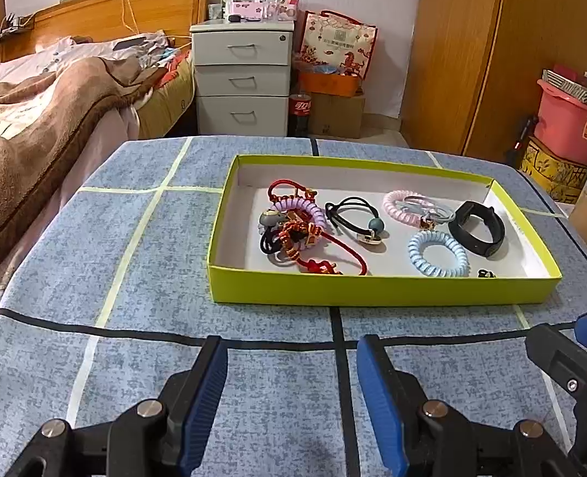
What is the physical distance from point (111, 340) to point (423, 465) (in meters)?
0.19

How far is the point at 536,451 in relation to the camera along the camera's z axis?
0.172ft

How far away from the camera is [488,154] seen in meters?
1.02

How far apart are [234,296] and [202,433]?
136 millimetres

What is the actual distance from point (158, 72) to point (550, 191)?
1.43m

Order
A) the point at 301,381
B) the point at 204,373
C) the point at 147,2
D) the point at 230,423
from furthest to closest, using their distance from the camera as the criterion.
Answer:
the point at 147,2 → the point at 301,381 → the point at 230,423 → the point at 204,373

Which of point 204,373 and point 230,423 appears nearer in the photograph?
point 204,373

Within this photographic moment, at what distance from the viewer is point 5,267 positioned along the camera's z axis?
37.0 cm

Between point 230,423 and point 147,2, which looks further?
point 147,2

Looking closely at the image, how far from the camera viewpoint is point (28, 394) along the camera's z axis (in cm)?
14.2

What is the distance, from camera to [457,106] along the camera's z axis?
1038 mm

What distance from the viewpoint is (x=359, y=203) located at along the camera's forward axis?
299 mm

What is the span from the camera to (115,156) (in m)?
0.36

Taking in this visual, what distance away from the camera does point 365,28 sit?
133.6cm

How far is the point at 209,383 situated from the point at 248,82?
1.33m

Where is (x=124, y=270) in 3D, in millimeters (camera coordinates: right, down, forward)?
(-126, 23, 229)

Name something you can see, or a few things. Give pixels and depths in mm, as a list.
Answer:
- green tray (384, 287): 206 mm

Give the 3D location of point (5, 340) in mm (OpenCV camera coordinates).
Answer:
(-201, 68, 163)
